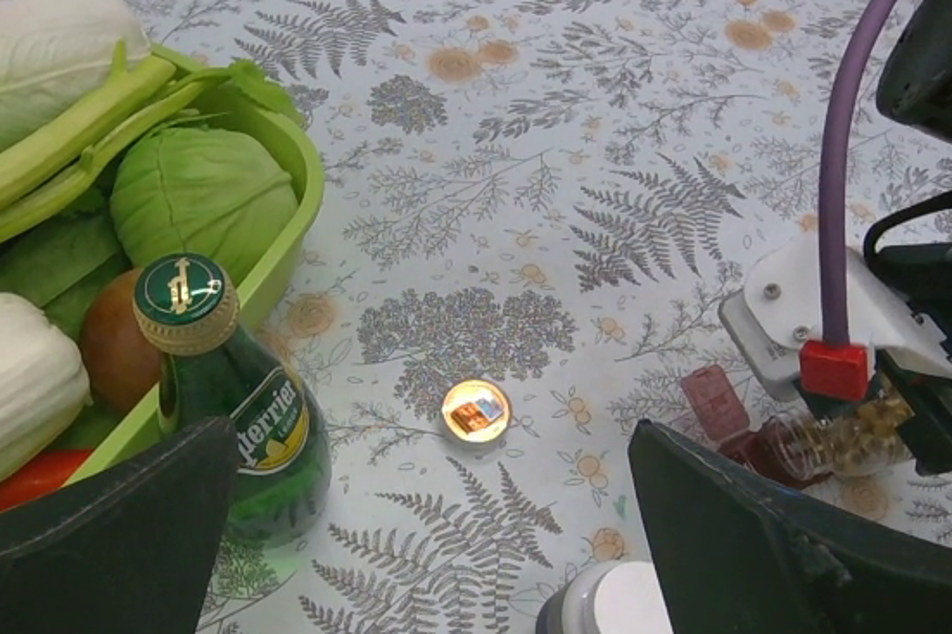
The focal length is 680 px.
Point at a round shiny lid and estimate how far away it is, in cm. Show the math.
Location: (187, 304)
Opposite edges: (135, 304), (237, 304)
Size in the image = 237 − 135 = 102 px
Real size ≈ 2.7 cm
Depth = focal length × real size ÷ size in the image = 680 × 2.7 ÷ 102 = 18.0 cm
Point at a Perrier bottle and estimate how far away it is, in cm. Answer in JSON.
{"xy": [218, 370], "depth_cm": 21.4}
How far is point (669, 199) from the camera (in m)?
0.47
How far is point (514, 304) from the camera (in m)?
0.42
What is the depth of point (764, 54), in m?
0.56
